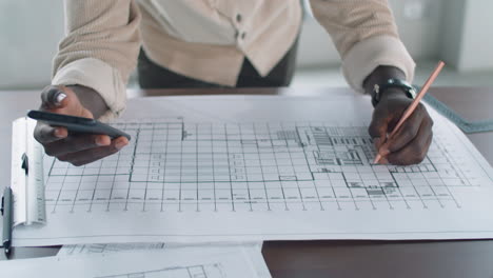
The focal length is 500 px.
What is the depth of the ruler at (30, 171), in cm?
68.4
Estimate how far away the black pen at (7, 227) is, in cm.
60.1
